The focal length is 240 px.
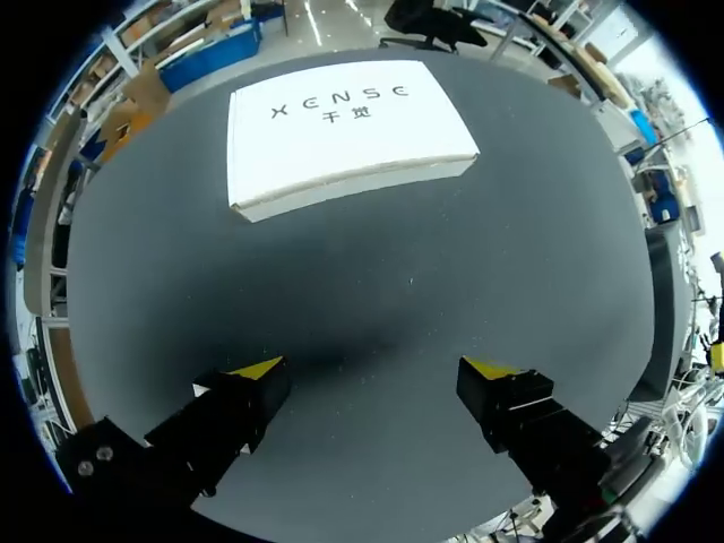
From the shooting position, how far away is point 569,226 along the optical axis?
8.87 inches

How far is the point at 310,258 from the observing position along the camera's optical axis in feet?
0.626

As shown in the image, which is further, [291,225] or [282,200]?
[291,225]

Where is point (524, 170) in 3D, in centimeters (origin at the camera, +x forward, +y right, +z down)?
(22.3, 18.4, -13.2)

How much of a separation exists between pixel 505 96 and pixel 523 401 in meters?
0.391

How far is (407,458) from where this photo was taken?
18.2 cm

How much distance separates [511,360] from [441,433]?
101 millimetres

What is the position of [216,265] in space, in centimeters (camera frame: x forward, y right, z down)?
(18.2, -14.0, -1.3)

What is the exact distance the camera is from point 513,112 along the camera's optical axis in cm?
23.4

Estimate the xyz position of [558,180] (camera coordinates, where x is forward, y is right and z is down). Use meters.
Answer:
(0.231, 0.253, -0.135)

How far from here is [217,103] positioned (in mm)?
196

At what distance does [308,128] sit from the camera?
16.2cm

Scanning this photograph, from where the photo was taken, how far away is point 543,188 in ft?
0.737

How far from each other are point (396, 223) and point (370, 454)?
0.213 meters

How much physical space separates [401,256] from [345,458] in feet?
0.639

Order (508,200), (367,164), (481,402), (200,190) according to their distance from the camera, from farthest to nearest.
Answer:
(508,200) → (200,190) → (367,164) → (481,402)

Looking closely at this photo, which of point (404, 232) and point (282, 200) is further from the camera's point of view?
point (404, 232)

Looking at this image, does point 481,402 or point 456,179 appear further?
point 456,179

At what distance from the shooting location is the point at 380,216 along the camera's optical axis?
0.199 meters

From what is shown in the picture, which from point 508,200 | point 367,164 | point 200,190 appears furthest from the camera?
point 508,200

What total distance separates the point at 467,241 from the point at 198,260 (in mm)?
252

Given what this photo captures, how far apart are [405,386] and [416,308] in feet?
0.225

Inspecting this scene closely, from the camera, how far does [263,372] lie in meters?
0.087
